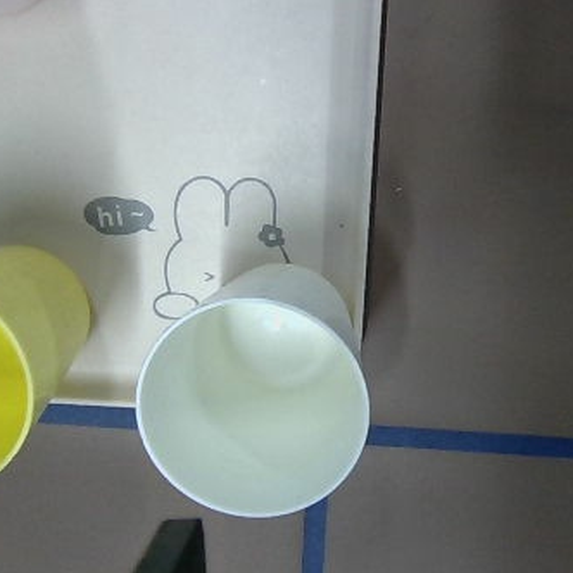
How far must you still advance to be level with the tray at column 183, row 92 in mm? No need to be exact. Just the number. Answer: 170
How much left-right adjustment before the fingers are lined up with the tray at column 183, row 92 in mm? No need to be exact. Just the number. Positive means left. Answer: 97
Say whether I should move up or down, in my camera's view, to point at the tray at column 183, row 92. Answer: up
